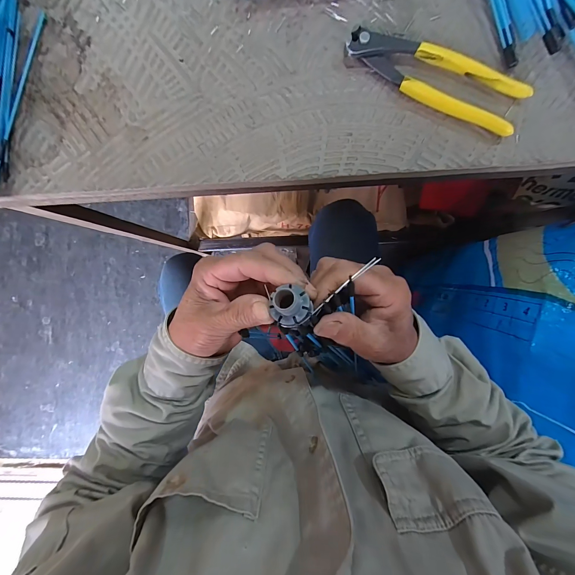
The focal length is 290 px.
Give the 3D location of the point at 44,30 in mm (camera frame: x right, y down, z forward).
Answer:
(-242, -255, 286)

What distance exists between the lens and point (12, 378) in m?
1.08

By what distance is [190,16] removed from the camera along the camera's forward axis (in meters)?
0.28

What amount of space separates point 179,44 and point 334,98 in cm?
16.1

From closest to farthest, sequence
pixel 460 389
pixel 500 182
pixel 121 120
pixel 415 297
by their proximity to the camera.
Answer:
pixel 460 389
pixel 121 120
pixel 500 182
pixel 415 297

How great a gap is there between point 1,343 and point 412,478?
4.771ft

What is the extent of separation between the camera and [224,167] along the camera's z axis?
27.9 centimetres

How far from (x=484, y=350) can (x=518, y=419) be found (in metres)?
0.25

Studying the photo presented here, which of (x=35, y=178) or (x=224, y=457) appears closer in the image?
(x=224, y=457)

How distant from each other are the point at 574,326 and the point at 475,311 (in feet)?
0.58

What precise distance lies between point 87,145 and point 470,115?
36.5cm

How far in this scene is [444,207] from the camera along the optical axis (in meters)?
0.65

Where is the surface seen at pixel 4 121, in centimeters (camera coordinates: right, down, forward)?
(-28.0, -16.4, 28.4)

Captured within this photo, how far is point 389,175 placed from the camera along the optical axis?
273mm

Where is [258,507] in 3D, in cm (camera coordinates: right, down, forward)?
(-1.9, 14.0, 18.3)

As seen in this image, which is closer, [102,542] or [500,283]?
[102,542]

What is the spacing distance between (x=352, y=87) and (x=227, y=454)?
0.34 m

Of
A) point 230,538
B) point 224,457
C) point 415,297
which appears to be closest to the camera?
point 230,538

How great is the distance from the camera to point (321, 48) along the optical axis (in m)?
0.27

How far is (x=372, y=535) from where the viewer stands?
0.544ft

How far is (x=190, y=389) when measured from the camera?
0.25 m

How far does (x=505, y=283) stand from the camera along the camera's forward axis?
483 millimetres

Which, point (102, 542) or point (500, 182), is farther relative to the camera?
point (500, 182)
